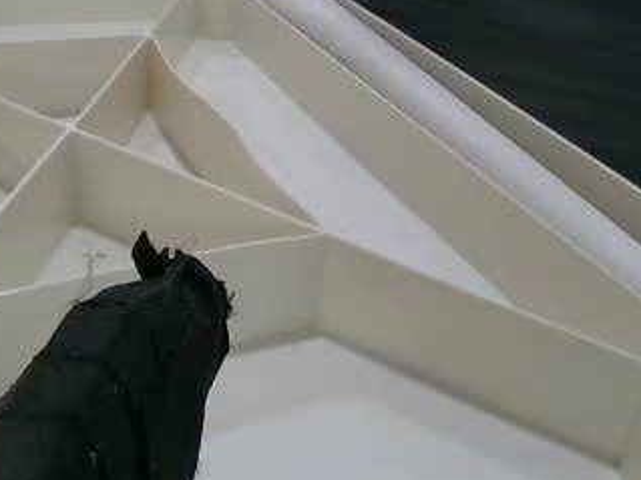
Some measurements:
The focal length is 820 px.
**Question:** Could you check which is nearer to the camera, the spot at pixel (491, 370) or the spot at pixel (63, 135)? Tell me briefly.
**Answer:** The spot at pixel (491, 370), it seems.

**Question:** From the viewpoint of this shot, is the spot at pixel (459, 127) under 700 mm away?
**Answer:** yes

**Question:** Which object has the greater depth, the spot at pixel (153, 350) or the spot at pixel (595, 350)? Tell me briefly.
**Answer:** the spot at pixel (595, 350)

